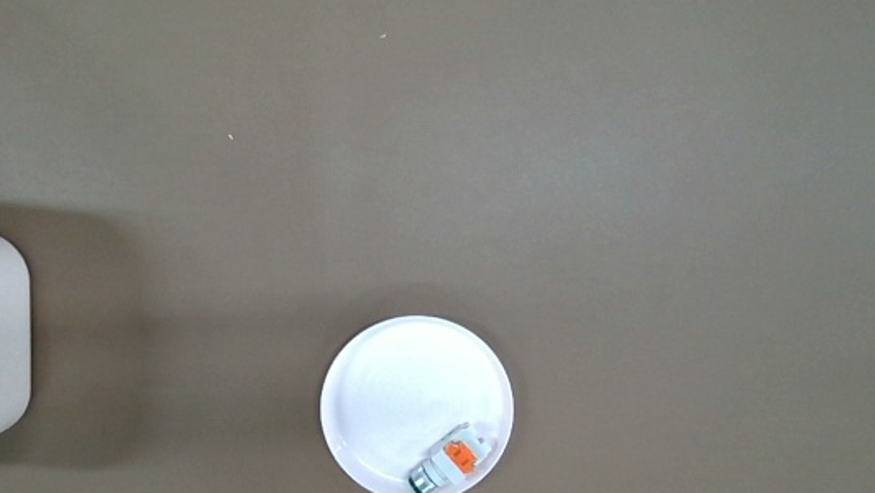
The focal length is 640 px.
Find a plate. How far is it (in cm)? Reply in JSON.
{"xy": [416, 377], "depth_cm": 61.8}
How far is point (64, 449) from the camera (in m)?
0.637
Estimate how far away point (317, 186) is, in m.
0.595
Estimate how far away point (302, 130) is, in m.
0.587
